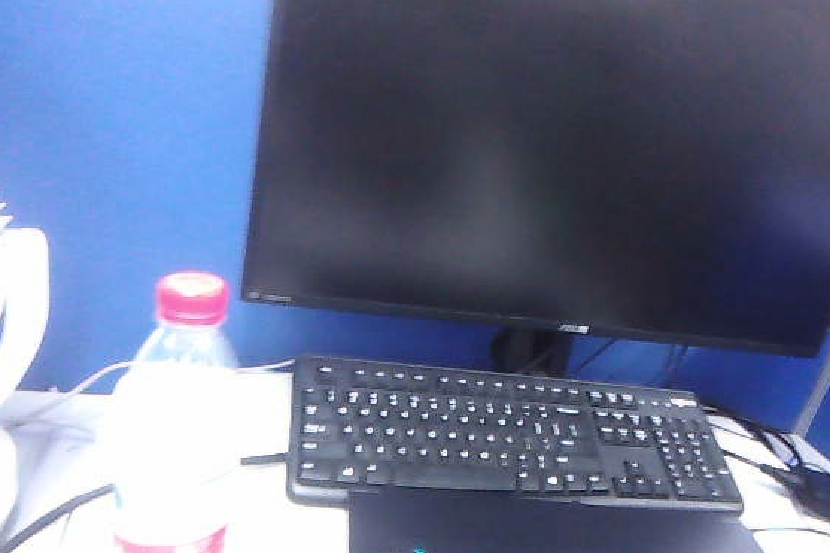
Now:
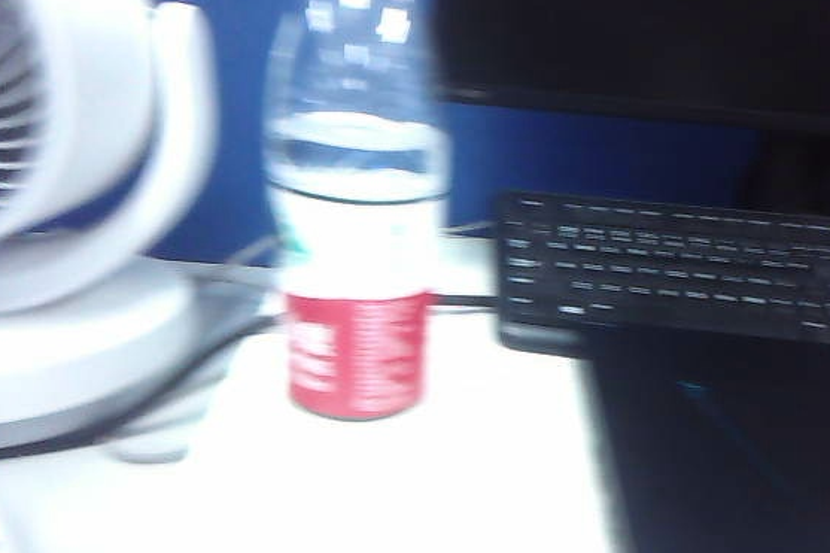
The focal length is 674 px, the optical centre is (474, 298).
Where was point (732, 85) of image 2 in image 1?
[475, 297]
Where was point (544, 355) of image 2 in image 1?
[323, 508]
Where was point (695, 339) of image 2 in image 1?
[433, 500]
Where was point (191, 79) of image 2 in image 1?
[28, 292]
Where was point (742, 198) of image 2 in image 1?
[493, 354]
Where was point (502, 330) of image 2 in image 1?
[291, 487]
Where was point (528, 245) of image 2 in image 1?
[319, 411]
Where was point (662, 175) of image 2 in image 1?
[436, 329]
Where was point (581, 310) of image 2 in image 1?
[354, 472]
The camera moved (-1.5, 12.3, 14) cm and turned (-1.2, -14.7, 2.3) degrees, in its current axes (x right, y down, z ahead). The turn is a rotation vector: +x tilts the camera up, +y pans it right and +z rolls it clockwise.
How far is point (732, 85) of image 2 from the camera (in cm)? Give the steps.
Same point in image 1: (475, 297)
Lens distortion: small
Without the rotation = (475, 297) rotated by (1.2, 14.7, -2.3) degrees = (652, 279)
Disparity in y = 279 - 85 = 194 px
Pixels from centre = 279 - 298 = -19 px
Depth = (focal length · move down - pixels from centre · move ahead) / disparity = (674 · 12.3 - (-19) · 14) / 194 = (8290.2 - (-266)) / 194 = 8556.2 / 194 = 44.1 cm
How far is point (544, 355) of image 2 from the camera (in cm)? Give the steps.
Same point in image 1: (323, 508)
Lens distortion: small
Without the rotation = (323, 508) rotated by (1.2, 14.7, -2.3) degrees = (507, 490)
Disparity in y = 490 - 355 = 135 px
Pixels from centre = 490 - 298 = 192 px
Depth = (focal length · move down - pixels from centre · move ahead) / disparity = (674 · 12.3 - 192 · 14) / 135 = (8290.2 - 2688) / 135 = 5602.2 / 135 = 41.5 cm
